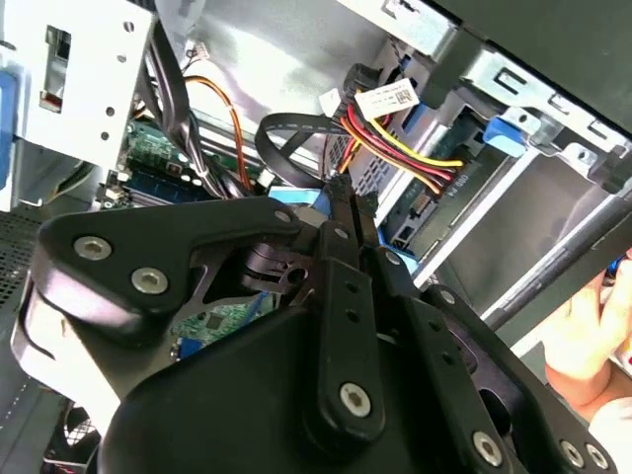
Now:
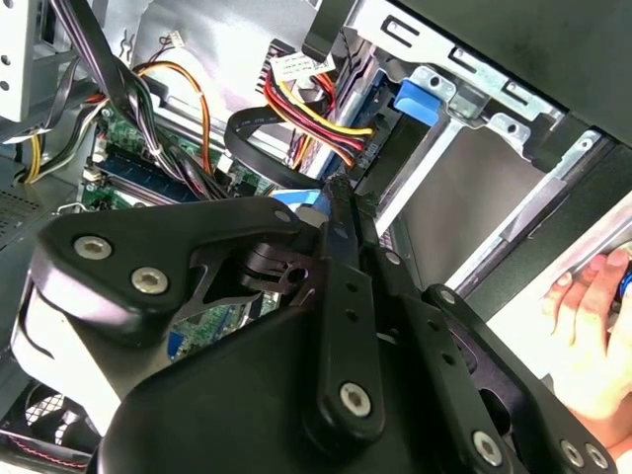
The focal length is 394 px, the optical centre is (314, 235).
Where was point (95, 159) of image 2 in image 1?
[121, 178]
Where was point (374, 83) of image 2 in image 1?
[459, 116]
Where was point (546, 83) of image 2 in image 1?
[629, 122]
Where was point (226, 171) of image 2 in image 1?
[267, 185]
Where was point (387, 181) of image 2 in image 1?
[463, 206]
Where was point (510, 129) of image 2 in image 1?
[580, 156]
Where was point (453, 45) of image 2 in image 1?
[554, 92]
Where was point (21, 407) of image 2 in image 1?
[61, 434]
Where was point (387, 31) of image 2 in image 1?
[498, 80]
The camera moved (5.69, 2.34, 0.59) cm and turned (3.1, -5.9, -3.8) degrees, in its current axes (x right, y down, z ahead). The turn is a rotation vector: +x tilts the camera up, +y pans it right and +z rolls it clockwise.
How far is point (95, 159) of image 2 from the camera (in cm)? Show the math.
Match in image 1: (121, 178)
Lens distortion: small
With the camera's turn undone = (121, 178) rotated by (-3.1, 5.9, 3.8) degrees = (173, 191)
Parallax in x = 173 − 95 = 78 px
Pixels from centre = 173 − 314 = -141 px
Depth = (focal length × move right − pixels from centre × move ahead) / parallax = (394 × 5.69 − (-141) × 0.59) / 78 = (2241.86 − (-83.19)) / 78 = 2325.05 / 78 = 29.8 cm
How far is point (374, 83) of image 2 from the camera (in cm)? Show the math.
Match in image 1: (459, 116)
Lens distortion: small
With the camera's turn undone = (459, 116) rotated by (-3.1, 5.9, 3.8) degrees = (512, 146)
Parallax in x = 512 − 374 = 138 px
Pixels from centre = 512 − 314 = 198 px
Depth = (focal length × move right − pixels from centre × move ahead) / parallax = (394 × 5.69 − 198 × 0.59) / 138 = (2241.86 − 116.82) / 138 = 2125.04 / 138 = 15.4 cm
